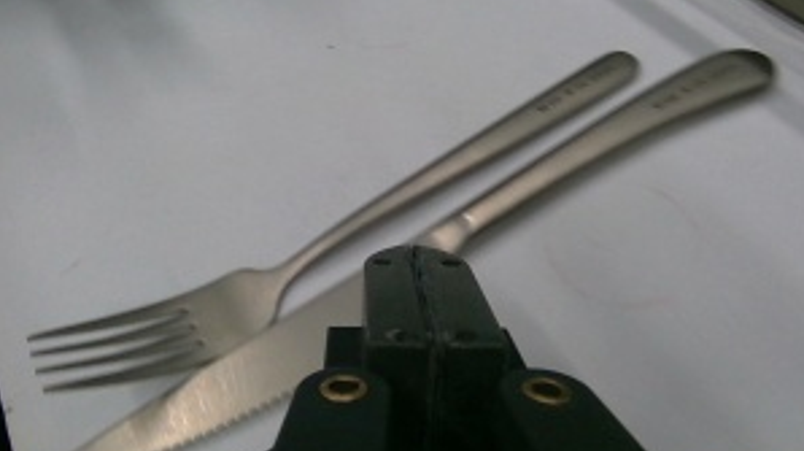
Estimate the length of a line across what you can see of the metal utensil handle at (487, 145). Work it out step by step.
Physical size ≈ 12.7 cm
Edges: (282, 269), (632, 59)
Apparent size = √((632 - 282)² + (269 - 59)²) = 408 px
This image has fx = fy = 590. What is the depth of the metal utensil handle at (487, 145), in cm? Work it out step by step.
Depth = focal length × physical size / apparent size = 590 × 12.7 / 408 = 18.4 cm
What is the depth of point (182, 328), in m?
0.164
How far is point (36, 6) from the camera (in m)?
0.262
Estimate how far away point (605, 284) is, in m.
0.151
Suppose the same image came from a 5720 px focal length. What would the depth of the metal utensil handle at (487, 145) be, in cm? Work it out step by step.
Depth = focal length × physical size / apparent size = 5720 × 12.7 / 408 = 178.0 cm
